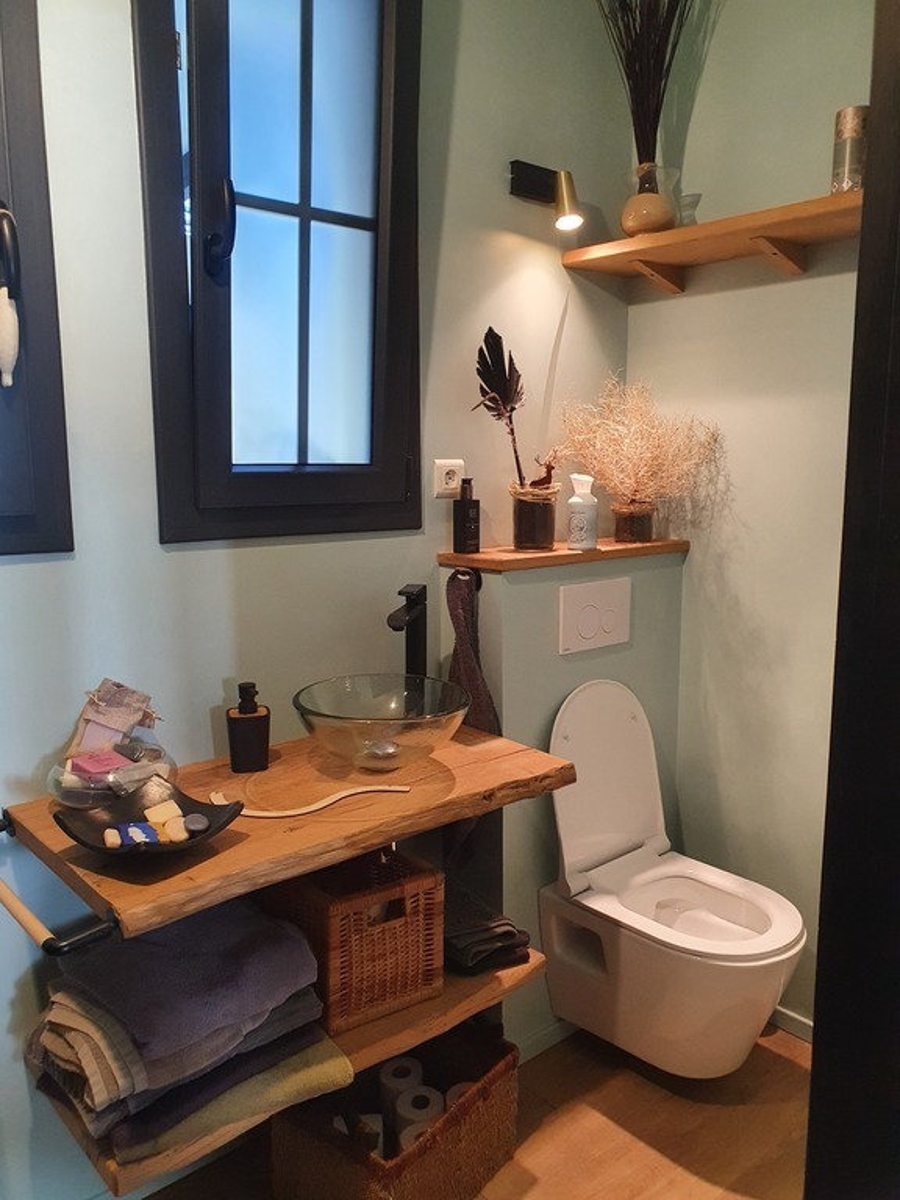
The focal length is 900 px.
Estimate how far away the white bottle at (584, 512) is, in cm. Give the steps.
Opposite edges: (583, 474), (582, 550)
True span: about 17.8 cm
Span in the image = sqrt((583 - 582)^2 + (550 - 474)^2) = 76 px
Distance = focal length * true span / span in the image = 900 * 17.8 / 76 = 210.8 cm
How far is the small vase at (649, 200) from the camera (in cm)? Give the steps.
Opposite edges: (648, 163), (648, 235)
True span: about 16.6 cm
Span in the image = 235 - 163 = 72 px
Distance = focal length * true span / span in the image = 900 * 16.6 / 72 = 207.5 cm
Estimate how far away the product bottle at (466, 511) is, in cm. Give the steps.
Opposite edges: (467, 477), (466, 554)
True span: about 17.1 cm
Span in the image = sqrt((467 - 466)^2 + (554 - 477)^2) = 77 px
Distance = focal length * true span / span in the image = 900 * 17.1 / 77 = 199.9 cm
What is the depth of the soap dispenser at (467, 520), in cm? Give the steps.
Opposite edges: (467, 477), (466, 554)
True span: about 17.1 cm
Span in the image = sqrt((467 - 466)^2 + (554 - 477)^2) = 77 px
Distance = focal length * true span / span in the image = 900 * 17.1 / 77 = 199.9 cm
